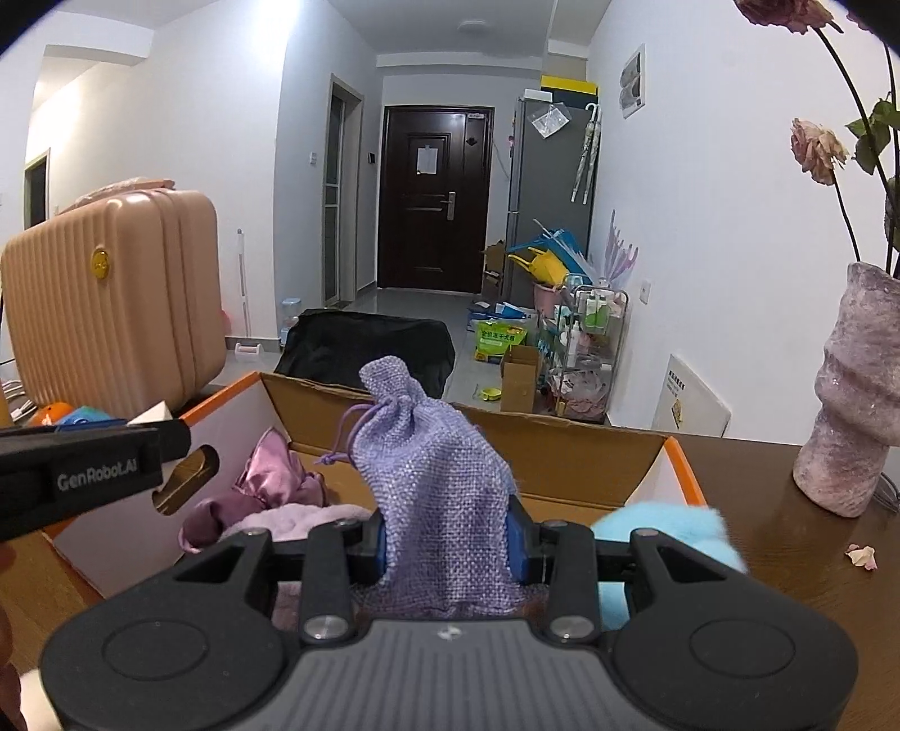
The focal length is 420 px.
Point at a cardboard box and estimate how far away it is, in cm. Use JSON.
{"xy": [520, 366], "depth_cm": 195.8}
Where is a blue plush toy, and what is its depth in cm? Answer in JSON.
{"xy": [695, 526], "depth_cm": 16.6}
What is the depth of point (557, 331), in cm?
207.2
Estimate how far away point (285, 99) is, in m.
1.95
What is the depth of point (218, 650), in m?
0.04
